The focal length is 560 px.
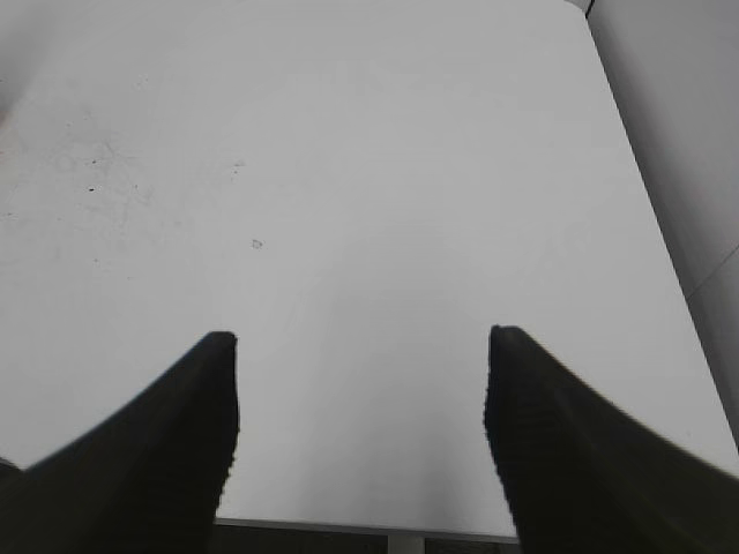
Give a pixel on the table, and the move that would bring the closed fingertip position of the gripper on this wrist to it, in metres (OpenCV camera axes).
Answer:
[345,521], offset (-0.013, 0.113, 0.176)

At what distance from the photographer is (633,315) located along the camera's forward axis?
1.275ft

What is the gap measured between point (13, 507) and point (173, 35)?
54.5cm

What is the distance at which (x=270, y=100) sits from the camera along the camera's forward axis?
49.0cm

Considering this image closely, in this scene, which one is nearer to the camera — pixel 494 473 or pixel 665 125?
pixel 494 473

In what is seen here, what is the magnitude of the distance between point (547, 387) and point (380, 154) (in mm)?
386

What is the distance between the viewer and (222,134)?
46.2 cm

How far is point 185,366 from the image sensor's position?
0.327 feet

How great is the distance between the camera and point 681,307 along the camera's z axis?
39.7 cm

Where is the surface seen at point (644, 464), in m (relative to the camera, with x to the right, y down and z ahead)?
(0.034, 0.026, 0.072)

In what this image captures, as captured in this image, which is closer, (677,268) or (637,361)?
(637,361)

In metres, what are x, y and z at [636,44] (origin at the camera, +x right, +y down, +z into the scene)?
(0.255, -0.204, 0.551)

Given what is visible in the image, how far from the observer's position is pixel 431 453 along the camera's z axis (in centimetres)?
32.2

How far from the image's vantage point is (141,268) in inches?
14.87

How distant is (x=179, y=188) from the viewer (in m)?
0.423

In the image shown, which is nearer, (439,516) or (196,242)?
(439,516)

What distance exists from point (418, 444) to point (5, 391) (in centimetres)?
23.5

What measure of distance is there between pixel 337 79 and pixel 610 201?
0.845 feet
